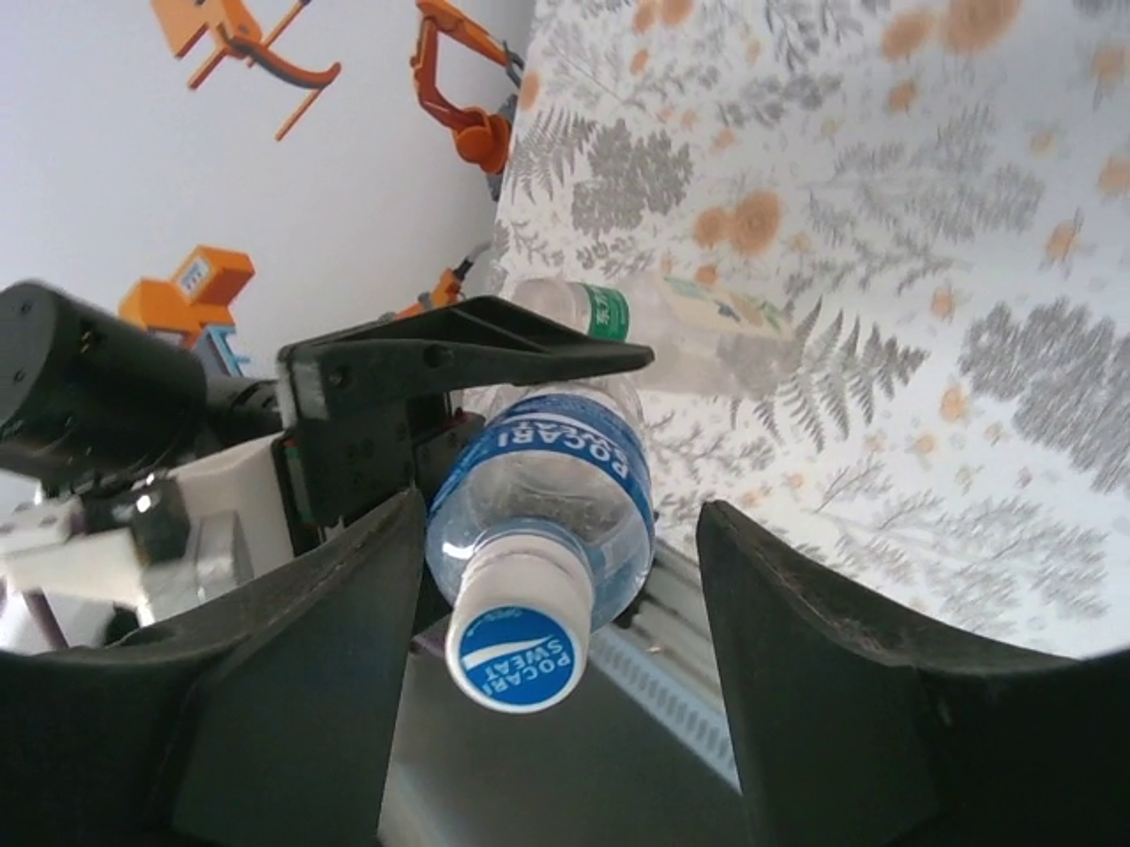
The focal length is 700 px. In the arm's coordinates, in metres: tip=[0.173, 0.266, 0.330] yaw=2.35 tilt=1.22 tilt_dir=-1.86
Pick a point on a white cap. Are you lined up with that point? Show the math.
White cap: pixel (516, 648)
Going straight down, the gripper lands at: (1076, 501)
Offset right in the image ≈ -0.003 m
Offset up in the image ≈ -0.028 m
Image right, in the arm's axes = (cos(yaw), sin(yaw)) = (cos(2.35), sin(2.35)) = (-0.703, 0.711)
Image up, in the arm's axes = (-sin(yaw), cos(yaw)) = (-0.711, -0.703)
Move = offset right × image right + offset up × image up = -0.003 × (-0.703, 0.711) + (-0.028) × (-0.711, -0.703) = (0.022, 0.018) m
Goal = tip + move = (0.173, 0.266) + (0.022, 0.018) = (0.195, 0.284) m
Distance to move = √(0.022² + 0.018²) = 0.028 m
Lined up (within 0.02 m)? 0.028 ≥ 0.02, so no
